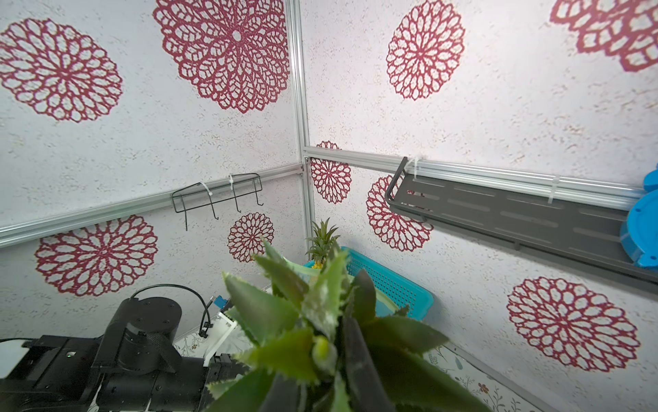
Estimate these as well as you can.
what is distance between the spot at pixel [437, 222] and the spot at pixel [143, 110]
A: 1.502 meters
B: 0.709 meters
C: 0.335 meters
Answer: B
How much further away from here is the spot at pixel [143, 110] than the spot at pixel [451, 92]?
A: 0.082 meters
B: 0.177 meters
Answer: A
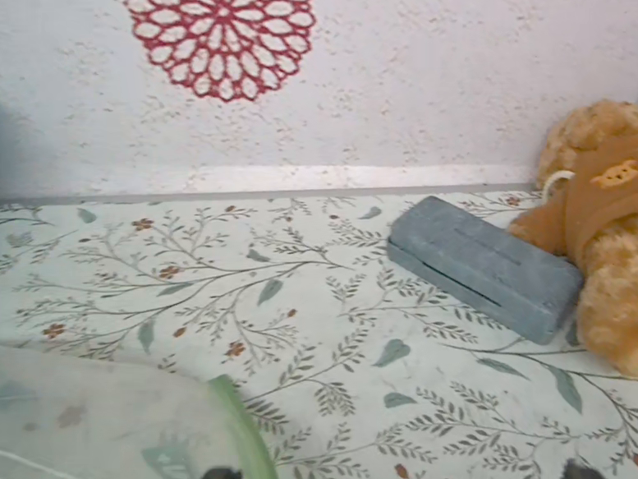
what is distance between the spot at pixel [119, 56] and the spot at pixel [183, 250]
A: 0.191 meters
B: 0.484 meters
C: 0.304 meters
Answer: A
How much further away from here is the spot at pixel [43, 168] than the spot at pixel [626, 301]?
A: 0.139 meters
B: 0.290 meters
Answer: B
